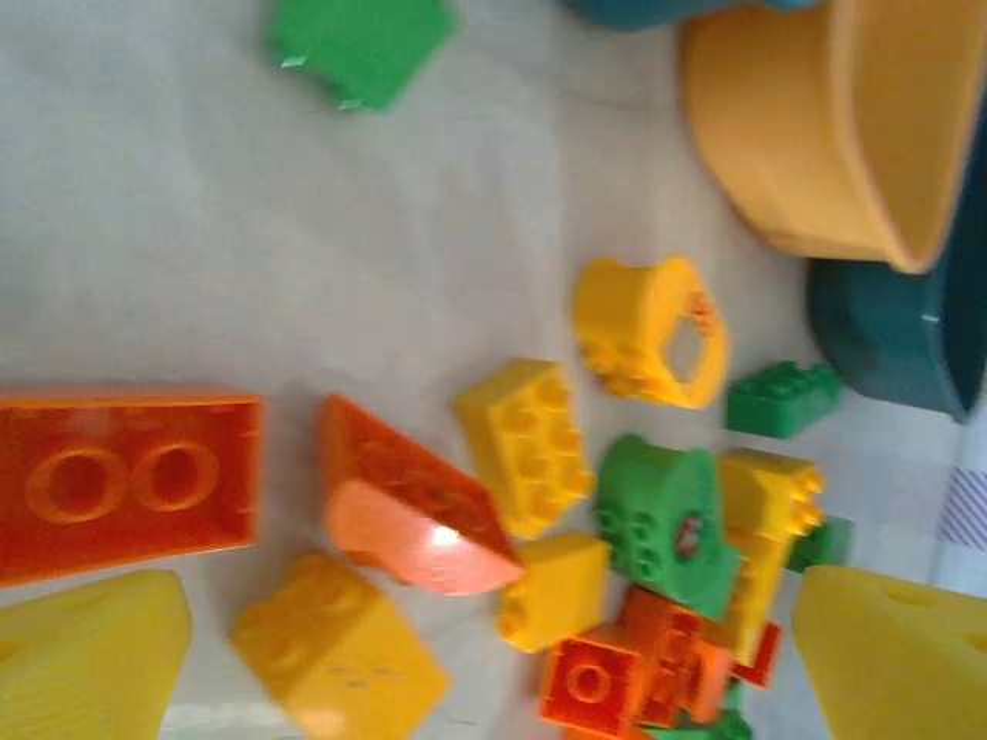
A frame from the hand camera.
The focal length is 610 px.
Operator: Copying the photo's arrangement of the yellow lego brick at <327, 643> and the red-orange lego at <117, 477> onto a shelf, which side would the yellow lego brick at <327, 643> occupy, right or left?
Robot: right
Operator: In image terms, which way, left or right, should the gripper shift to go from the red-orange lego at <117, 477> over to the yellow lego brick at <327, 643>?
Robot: right
